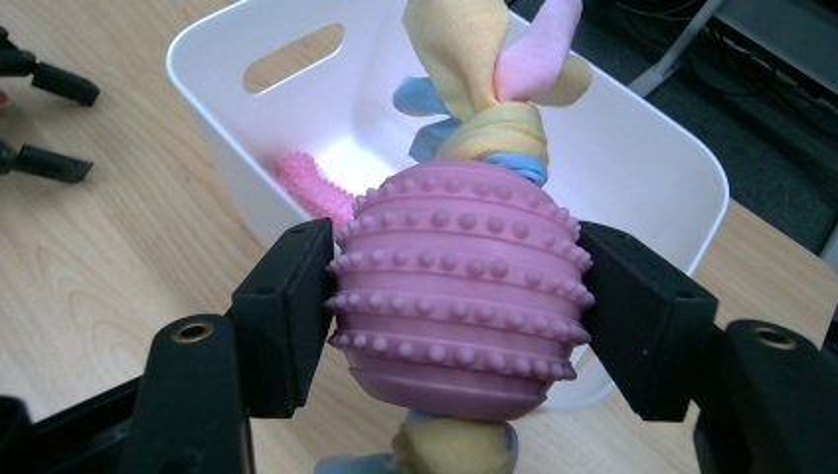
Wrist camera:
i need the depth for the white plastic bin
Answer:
26.6cm
